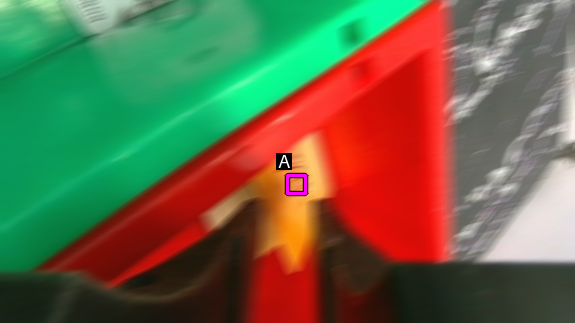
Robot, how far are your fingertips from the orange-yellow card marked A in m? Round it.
Approx. 0.02 m.
